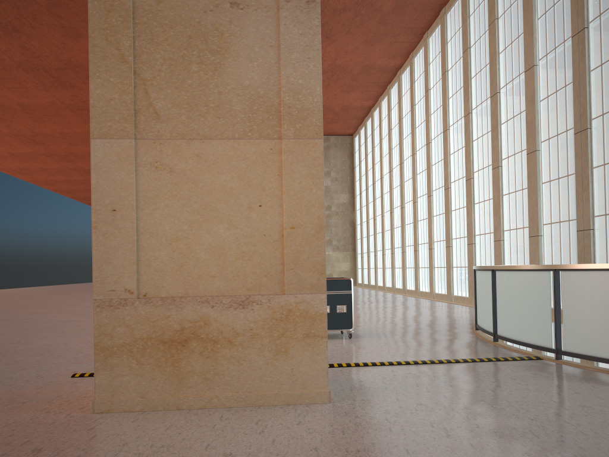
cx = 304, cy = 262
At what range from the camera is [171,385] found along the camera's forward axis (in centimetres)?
682

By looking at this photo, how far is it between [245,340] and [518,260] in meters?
19.6

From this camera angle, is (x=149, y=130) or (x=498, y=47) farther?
(x=498, y=47)

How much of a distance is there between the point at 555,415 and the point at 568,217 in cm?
1560

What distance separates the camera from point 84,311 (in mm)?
24912

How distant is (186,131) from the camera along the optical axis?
22.7 feet

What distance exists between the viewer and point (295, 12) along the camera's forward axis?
7.03 m

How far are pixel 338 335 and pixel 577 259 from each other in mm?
10451

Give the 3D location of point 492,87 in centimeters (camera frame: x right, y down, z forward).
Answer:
(909, -848, 2540)

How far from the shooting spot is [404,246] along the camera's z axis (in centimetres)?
4124

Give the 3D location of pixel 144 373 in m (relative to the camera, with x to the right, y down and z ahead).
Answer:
(-2.07, 1.43, 6.80)

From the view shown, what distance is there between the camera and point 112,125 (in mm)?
6801

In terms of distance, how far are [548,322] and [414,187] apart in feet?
95.9

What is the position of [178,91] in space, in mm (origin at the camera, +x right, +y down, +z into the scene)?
(-1652, -2254, 6913)

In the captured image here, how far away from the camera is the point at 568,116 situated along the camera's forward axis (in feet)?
64.2

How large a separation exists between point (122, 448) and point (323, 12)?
3176cm

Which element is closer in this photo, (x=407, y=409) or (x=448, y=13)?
(x=407, y=409)

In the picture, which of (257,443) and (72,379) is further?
(72,379)

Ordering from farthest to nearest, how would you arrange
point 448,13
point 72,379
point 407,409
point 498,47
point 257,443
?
1. point 448,13
2. point 498,47
3. point 72,379
4. point 407,409
5. point 257,443

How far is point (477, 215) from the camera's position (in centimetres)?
2777

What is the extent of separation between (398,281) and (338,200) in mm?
20429

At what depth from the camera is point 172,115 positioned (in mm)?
6903

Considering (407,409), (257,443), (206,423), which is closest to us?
(257,443)
